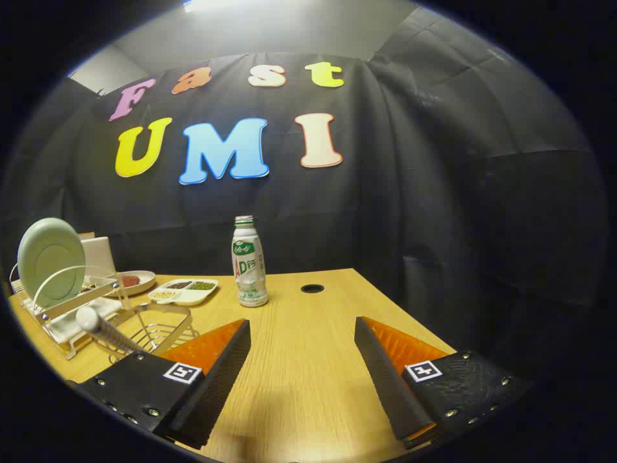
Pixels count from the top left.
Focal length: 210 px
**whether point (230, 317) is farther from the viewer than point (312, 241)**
no

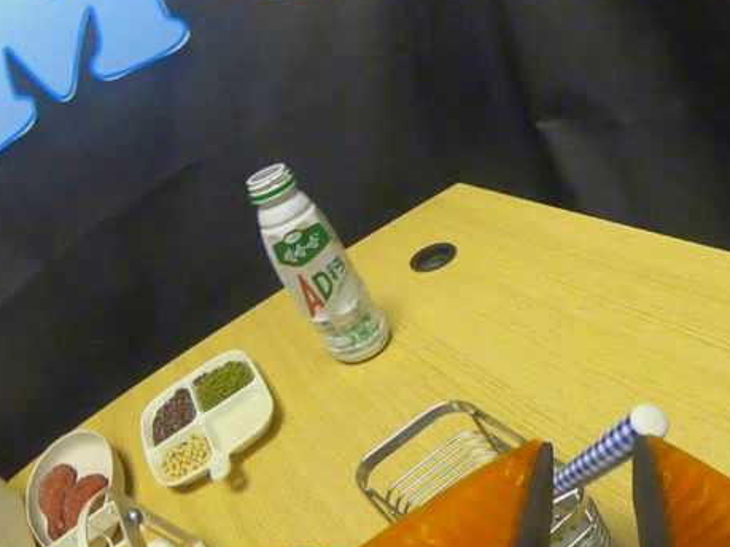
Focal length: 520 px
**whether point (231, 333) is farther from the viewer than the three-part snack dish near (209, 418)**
yes

